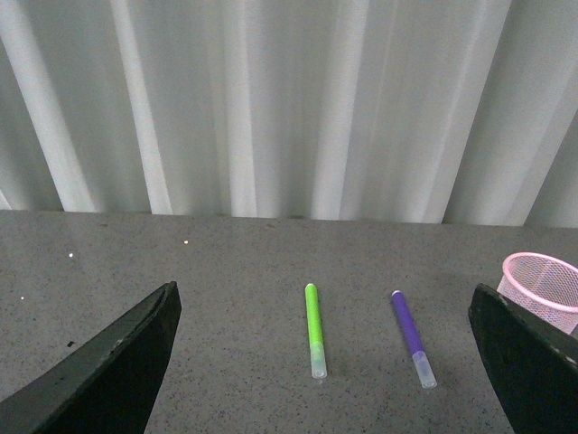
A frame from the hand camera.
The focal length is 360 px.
Estimate the distance between the camera and the counter at pixel (225,272). Use m.
0.52 meters

What's the length of the vector from the counter at pixel (225,272) to the purple pen at pixel (413,336) in m?
0.26 meters

how far is the lime-green marker at pixel (314,331) from point (402,273) in real life
Use m.
0.19 meters

Depth reading at point (517,266) in m?
0.42 meters

Give me the direct distance from point (517,266) to point (151,255). Use m.
0.50 meters

From the camera, how far is the lime-green marker at pixel (314,331) in m?
0.42 meters

